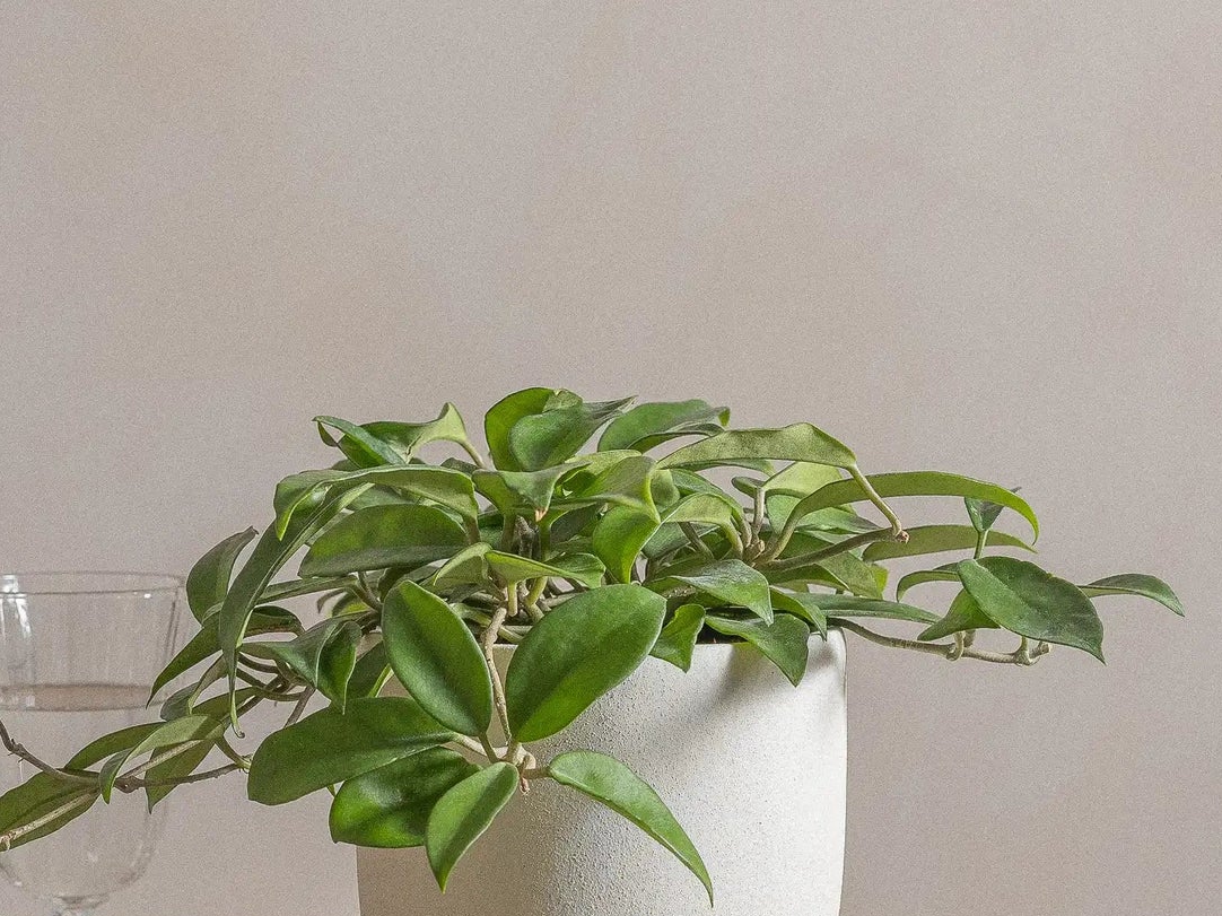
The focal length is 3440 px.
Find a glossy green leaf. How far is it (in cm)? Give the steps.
Location: (921, 487)
Edge pixels: (805, 496), (1023, 496)
Size in the image = 1023 − 805 = 218 px
Real size ≈ 7.3 cm
Distance = focal length × real size ÷ size in the image = 3440 × 7.3 ÷ 218 = 115.2 cm
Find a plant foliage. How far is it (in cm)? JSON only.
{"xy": [539, 607], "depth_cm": 112.7}
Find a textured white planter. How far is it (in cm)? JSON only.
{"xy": [622, 908], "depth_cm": 110.2}
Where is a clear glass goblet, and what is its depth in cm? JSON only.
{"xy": [55, 712], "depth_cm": 123.7}
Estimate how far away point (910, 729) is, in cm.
166.3
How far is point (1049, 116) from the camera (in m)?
1.652
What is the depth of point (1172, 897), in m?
1.672
